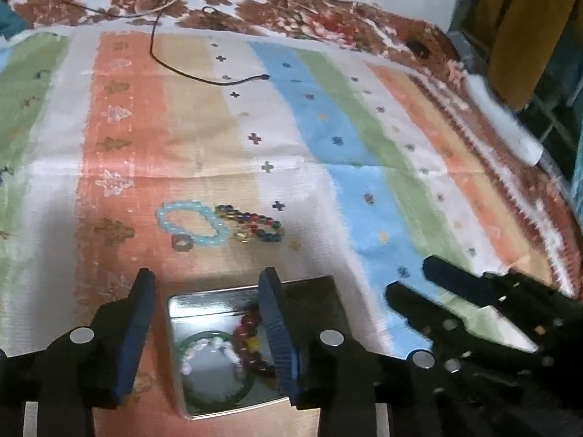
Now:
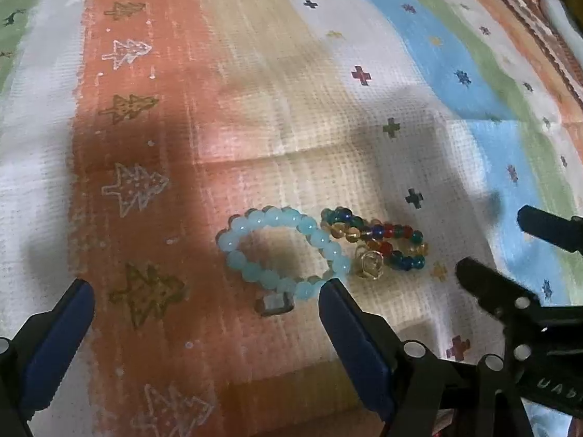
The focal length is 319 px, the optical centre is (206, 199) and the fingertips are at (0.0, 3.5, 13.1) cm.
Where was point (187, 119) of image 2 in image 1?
[147, 154]
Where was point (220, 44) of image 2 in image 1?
[172, 116]
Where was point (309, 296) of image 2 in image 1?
[203, 244]
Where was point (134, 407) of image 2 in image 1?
[101, 282]
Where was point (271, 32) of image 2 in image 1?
[204, 111]
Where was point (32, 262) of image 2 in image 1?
[51, 212]
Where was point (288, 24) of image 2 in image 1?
[216, 107]
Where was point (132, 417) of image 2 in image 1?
[98, 287]
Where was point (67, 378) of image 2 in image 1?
[65, 266]
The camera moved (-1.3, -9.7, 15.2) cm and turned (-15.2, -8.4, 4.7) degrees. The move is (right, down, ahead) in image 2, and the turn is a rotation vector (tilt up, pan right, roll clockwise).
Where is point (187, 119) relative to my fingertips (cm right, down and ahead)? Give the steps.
In image 1: (147, 154)
Lens distortion: small
Corrected for the turn = (147, 154) rotated by (15.2, 8.4, -4.7) degrees = (185, 67)
Disparity in y = 67 - 119 = -52 px
Pixels from centre = 67 - 199 = -132 px
Depth = (focal length * move down - pixels from centre * move ahead) / disparity = (319 * (-9.7) - (-132) * 15.2) / (-52) = (-3094.3 - (-2006.4)) / (-52) = -1087.9 / (-52) = 20.9 cm
Right of the camera ≈ -1.2 cm
Down from the camera ≈ -5.4 cm
Offset = (right, down, depth) - fingertips = (-1.2, -5.4, 20.9) - (0.0, 3.5, 13.1) = (-1.2, -8.9, 7.8) cm
Between the fingers? no
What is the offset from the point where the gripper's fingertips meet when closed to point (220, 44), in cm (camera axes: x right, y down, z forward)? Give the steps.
In image 1: (172, 116)
Lens distortion: too large to triangulate
Estimated depth ≈ 24.4 cm
Right of the camera ≈ 1.2 cm
Down from the camera ≈ -13.0 cm
Offset = (right, down, depth) - fingertips = (1.2, -13.0, 24.4) - (0.0, 3.5, 13.1) = (1.2, -16.5, 11.3) cm
Between the fingers? no
